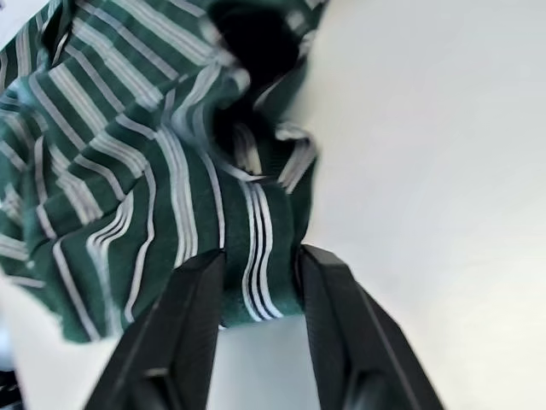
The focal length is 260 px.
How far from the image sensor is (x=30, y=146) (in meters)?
0.178

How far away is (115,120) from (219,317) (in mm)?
149

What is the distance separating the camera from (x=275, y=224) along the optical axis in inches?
4.10

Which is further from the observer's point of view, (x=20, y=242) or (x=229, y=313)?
(x=20, y=242)

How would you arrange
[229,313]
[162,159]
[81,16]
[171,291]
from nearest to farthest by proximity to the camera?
[171,291] < [229,313] < [162,159] < [81,16]

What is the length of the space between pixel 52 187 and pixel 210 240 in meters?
0.124

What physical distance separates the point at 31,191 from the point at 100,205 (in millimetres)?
52

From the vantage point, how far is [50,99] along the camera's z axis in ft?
0.607

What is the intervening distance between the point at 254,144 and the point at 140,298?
0.298ft

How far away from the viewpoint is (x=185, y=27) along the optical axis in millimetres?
160

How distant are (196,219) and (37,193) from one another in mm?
120

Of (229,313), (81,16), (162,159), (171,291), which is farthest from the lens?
(81,16)

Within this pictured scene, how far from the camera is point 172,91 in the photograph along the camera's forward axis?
156 millimetres

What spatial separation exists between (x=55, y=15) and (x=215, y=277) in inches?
10.96

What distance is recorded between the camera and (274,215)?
10.5 centimetres

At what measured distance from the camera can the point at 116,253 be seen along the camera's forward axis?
0.443 feet

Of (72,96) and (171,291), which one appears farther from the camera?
(72,96)

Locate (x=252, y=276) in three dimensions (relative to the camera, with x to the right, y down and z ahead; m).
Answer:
(-0.008, 0.021, 0.100)

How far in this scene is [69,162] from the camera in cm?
16.7

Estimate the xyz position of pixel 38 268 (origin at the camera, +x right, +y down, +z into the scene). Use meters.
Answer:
(-0.129, 0.026, 0.143)

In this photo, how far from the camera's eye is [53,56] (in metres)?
0.202

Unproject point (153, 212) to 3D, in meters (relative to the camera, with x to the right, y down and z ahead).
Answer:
(-0.062, -0.005, 0.136)

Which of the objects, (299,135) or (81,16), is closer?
(299,135)
